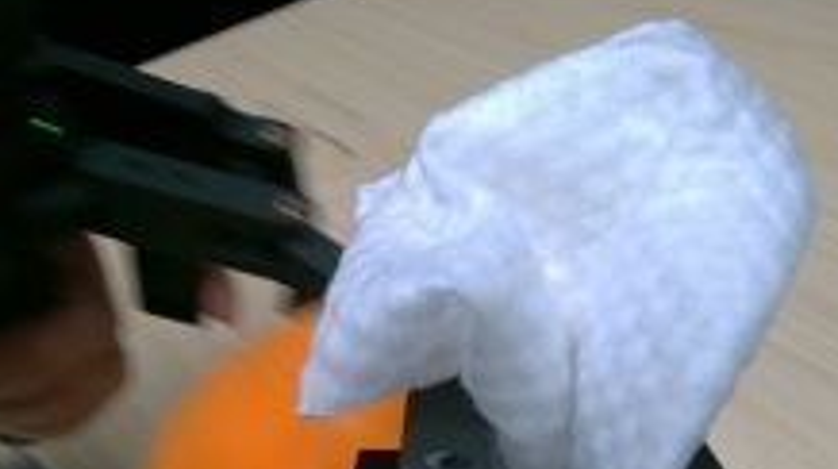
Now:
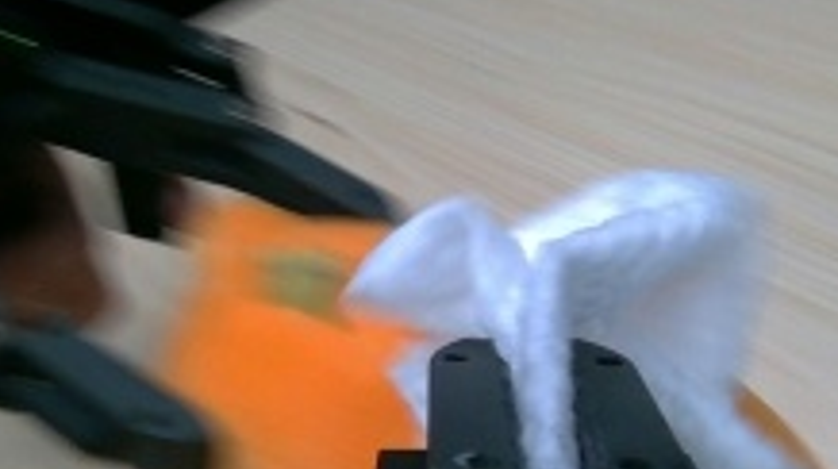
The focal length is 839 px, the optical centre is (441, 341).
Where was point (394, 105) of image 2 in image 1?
[401, 130]
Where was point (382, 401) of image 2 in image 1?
hidden
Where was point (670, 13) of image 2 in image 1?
hidden
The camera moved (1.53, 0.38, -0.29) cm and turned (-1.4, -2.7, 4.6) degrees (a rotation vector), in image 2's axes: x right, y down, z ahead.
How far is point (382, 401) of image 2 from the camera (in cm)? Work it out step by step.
In image 1: hidden, so can't triangulate
Depth ≈ 11.6 cm
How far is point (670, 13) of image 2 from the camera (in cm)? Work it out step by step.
In image 1: hidden, so can't triangulate
Depth ≈ 43.8 cm
